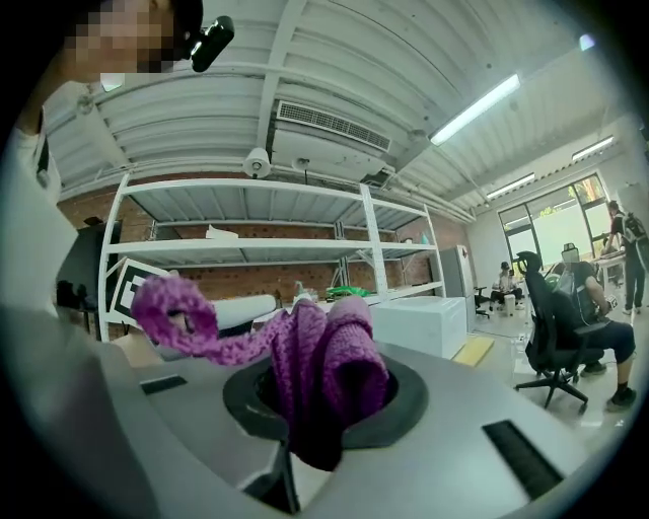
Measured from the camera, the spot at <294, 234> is 1.63 m away.
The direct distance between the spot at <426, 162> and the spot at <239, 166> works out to 2.78 m.
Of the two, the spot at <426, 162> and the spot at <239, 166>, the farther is the spot at <426, 162>.
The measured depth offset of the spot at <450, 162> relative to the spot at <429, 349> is 1.43 m.
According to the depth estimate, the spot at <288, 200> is 1.18 m from the camera.
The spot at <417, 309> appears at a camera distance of 0.62 m.
